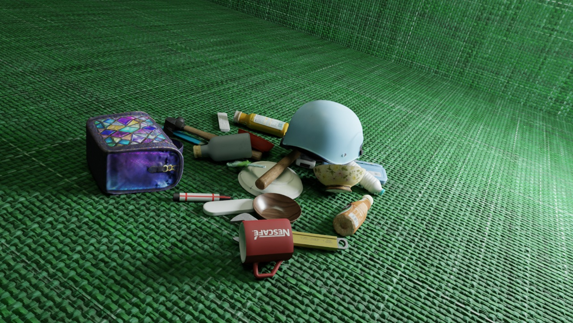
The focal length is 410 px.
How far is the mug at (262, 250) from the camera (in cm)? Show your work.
Endpoints: (266, 219), (266, 278)
Actual size ≈ 11.9 cm
Size in the image = 278 - 219 = 59 px
Distance from the camera = focal length · actual size / size in the image = 410 · 11.9 / 59 = 82.7 cm
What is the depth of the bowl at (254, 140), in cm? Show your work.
Endpoints: (237, 131), (272, 147)
Actual size ≈ 11.8 cm
Size in the image = √((272 - 237)² + (147 - 131)²) = 38 px
Distance from the camera = focal length · actual size / size in the image = 410 · 11.8 / 38 = 127.3 cm
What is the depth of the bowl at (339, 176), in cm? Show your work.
Endpoints: (313, 169), (365, 172)
Actual size ≈ 14.4 cm
Size in the image = √((365 - 313)² + (172 - 169)²) = 52 px
Distance from the camera = focal length · actual size / size in the image = 410 · 14.4 / 52 = 113.5 cm
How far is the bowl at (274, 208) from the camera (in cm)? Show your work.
Endpoints: (252, 203), (301, 210)
Actual size ≈ 11.9 cm
Size in the image = √((301 - 252)² + (210 - 203)²) = 49 px
Distance from the camera = focal length · actual size / size in the image = 410 · 11.9 / 49 = 99.6 cm
